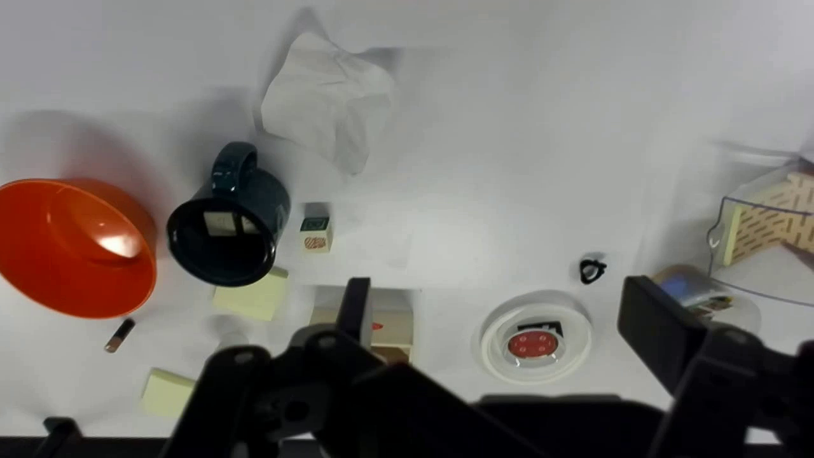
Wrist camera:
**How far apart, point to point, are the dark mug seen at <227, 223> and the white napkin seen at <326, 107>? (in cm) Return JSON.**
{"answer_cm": 16.4}

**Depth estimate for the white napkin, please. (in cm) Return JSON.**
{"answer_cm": 46.6}

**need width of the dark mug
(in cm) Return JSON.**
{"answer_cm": 12.9}

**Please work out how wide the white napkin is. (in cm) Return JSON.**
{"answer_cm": 11.4}

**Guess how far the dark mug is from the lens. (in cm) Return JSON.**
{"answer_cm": 49.9}

